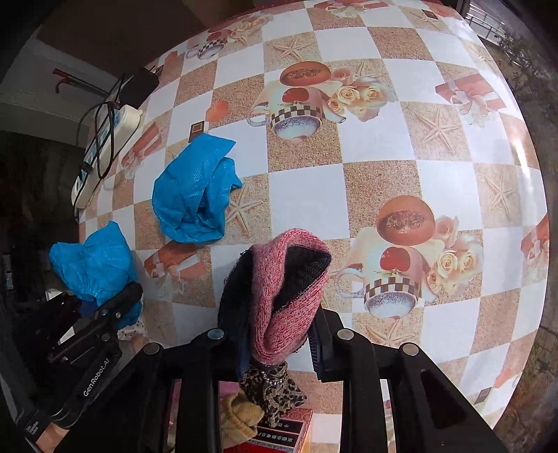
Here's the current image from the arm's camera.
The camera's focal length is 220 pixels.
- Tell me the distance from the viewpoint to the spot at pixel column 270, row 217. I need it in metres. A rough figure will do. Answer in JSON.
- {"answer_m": 0.19}
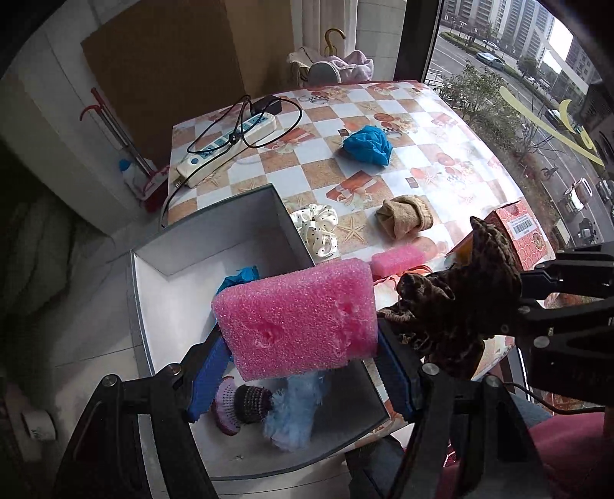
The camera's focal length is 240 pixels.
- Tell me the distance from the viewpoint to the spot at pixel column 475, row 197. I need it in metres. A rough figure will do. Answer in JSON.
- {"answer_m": 0.37}
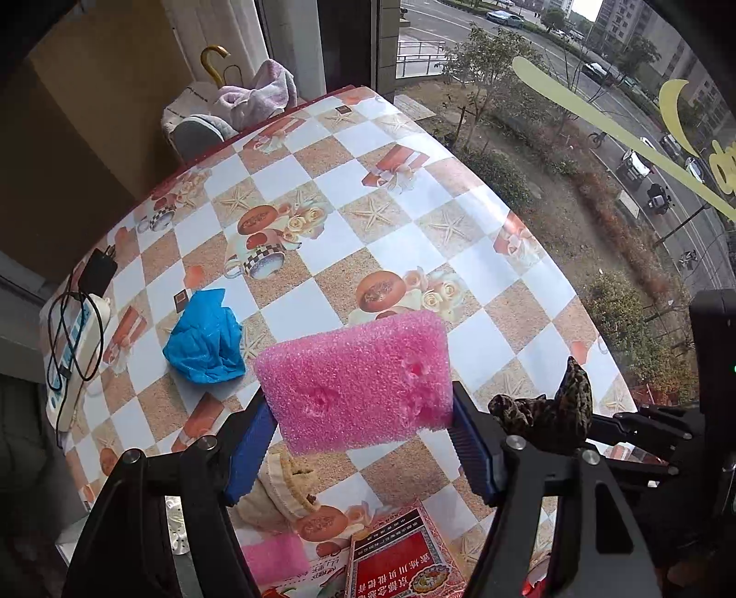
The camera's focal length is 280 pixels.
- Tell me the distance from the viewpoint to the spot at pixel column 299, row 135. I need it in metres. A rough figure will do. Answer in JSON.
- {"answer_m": 0.36}
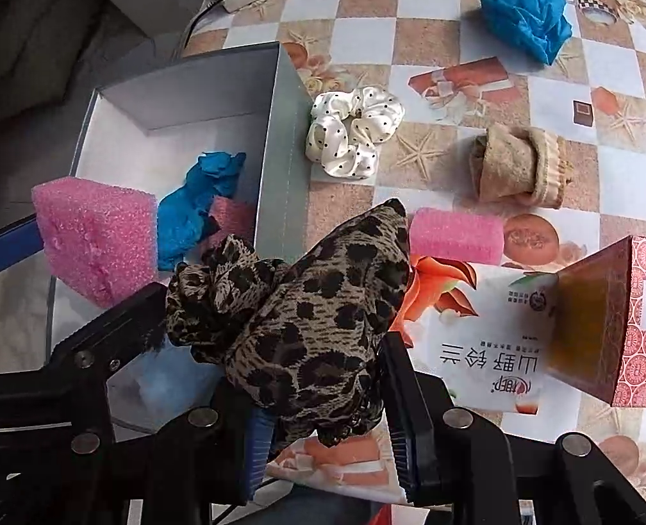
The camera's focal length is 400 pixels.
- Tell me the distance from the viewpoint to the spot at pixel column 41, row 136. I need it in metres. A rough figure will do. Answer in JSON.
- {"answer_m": 1.33}
